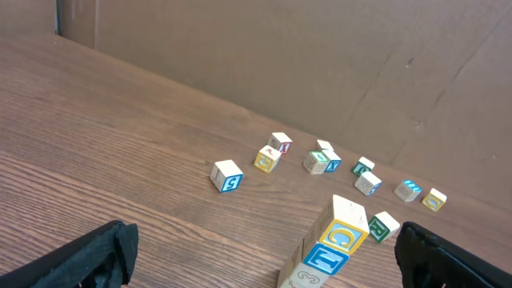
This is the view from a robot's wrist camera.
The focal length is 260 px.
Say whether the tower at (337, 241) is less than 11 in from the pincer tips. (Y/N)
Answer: Y.
